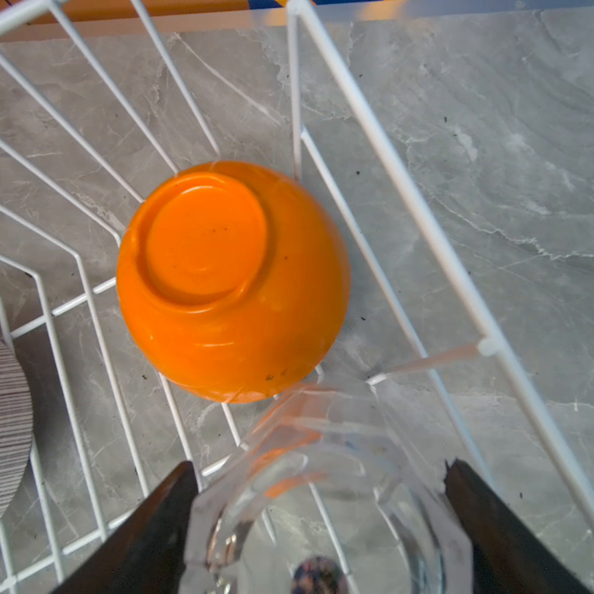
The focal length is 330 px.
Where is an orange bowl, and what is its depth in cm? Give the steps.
Pixel: (234, 258)
Opposite edges: (149, 196), (316, 364)
Apparent size = sqrt((316 - 149)^2 + (364 - 196)^2) = 237 px
Physical size ≈ 9.8 cm
Distance from the camera = focal length * physical size / apparent size = 330 * 9.8 / 237 = 13.6 cm
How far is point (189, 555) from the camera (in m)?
0.07
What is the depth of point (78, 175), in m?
0.23
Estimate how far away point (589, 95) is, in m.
0.22
